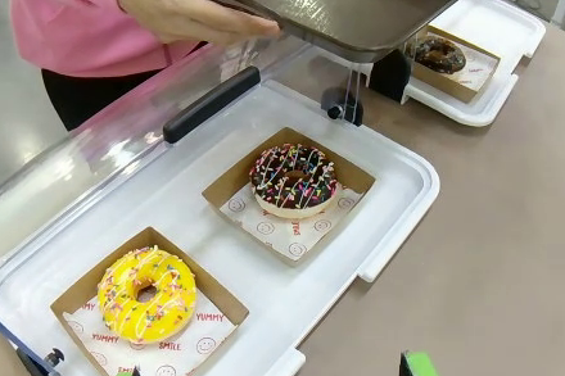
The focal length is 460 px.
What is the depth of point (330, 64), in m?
0.672
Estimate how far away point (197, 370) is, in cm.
39.6
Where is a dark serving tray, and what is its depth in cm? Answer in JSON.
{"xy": [352, 5], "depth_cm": 38.7}
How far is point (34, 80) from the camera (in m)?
2.153
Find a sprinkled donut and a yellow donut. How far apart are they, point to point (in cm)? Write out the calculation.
Sprinkled donut: pixel (292, 175), depth ≈ 48.7 cm
Yellow donut: pixel (152, 320), depth ≈ 40.1 cm
Offset across the image ≈ 19.0 cm
Depth offset = 48.7 - 40.1 = 8.6 cm
Total distance = √(offset across the image² + depth offset²) = √(19.0² + 8.6²) = 20.9 cm
